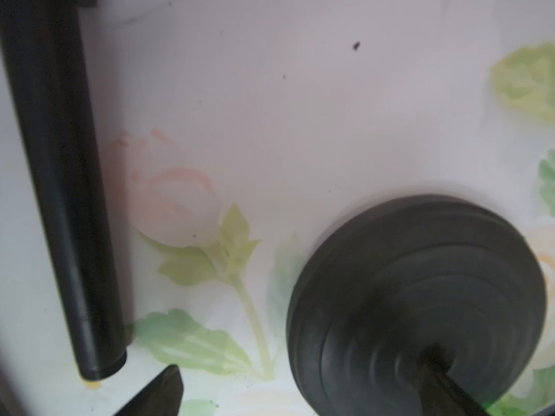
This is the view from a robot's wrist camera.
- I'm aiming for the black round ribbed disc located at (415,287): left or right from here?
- right
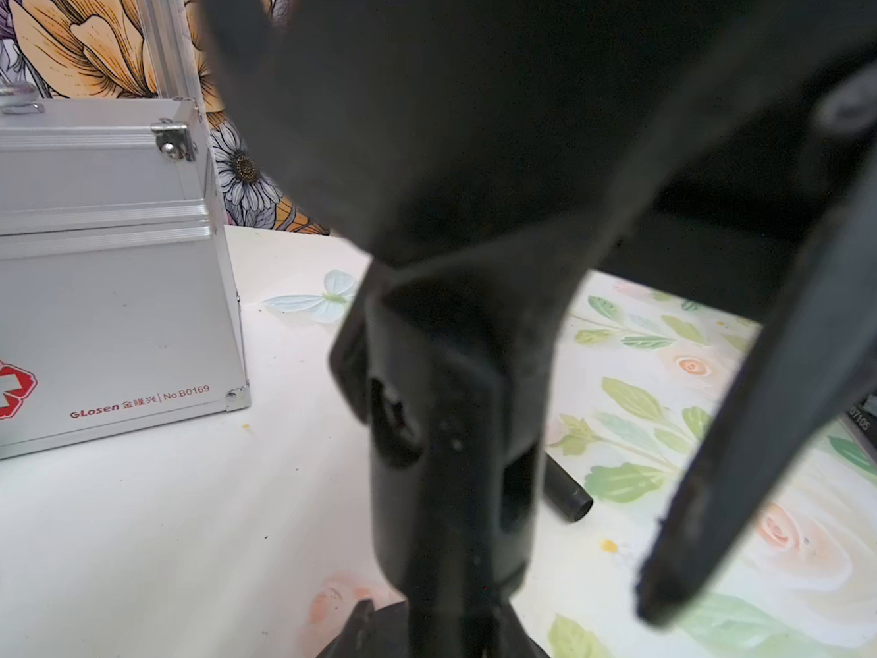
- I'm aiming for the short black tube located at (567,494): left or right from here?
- right
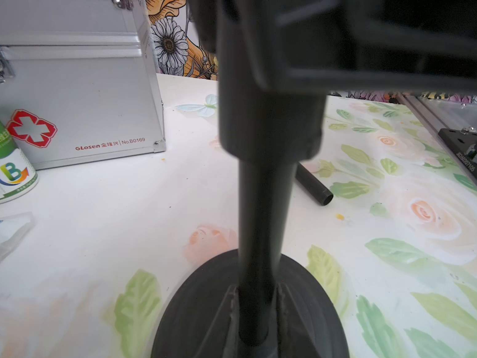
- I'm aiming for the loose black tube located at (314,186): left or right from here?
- right
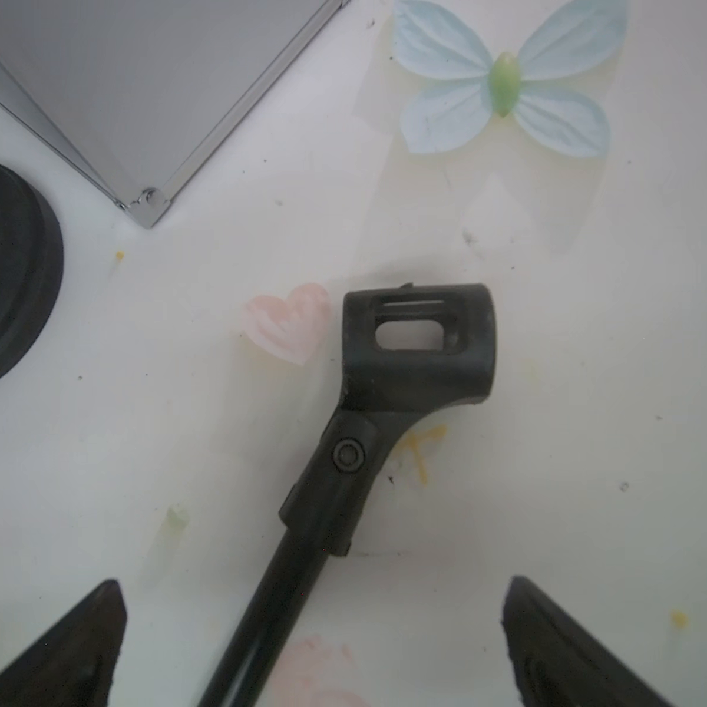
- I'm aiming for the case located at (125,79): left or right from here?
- left
